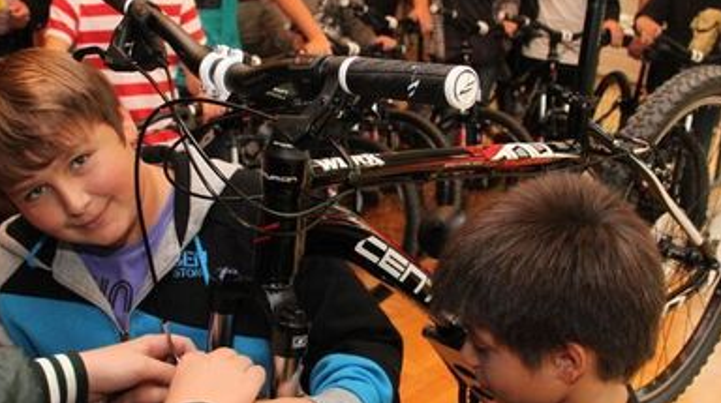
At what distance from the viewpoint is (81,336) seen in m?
1.14

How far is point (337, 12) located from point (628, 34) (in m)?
1.23

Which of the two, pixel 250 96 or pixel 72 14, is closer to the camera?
pixel 250 96

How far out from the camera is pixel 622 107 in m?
4.40

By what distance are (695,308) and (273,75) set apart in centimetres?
175

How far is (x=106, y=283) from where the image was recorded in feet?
3.73

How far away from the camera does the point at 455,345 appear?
1220 millimetres

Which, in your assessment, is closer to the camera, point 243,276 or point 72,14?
point 243,276

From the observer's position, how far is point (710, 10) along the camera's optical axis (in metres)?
3.69

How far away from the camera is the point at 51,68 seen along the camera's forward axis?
1076 mm

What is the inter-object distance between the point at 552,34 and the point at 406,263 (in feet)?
9.31

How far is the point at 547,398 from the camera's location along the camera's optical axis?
3.52 feet

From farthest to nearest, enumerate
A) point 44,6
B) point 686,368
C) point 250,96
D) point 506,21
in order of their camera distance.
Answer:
point 506,21 > point 44,6 > point 686,368 > point 250,96

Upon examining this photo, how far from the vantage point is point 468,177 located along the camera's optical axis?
141cm

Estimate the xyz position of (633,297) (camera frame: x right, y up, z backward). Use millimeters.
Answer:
(290, -102, -1079)

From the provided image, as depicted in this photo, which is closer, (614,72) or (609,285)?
(609,285)

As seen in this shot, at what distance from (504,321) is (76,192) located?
0.47 metres

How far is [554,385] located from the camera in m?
1.06

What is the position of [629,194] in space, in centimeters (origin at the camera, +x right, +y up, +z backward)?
(51, 1, -194)

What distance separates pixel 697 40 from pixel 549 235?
2.86 metres

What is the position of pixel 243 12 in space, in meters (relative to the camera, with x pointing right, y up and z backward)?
(-0.43, 0.69, -3.64)

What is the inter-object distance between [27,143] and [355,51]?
2.12m

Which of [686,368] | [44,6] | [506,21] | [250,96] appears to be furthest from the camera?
[506,21]
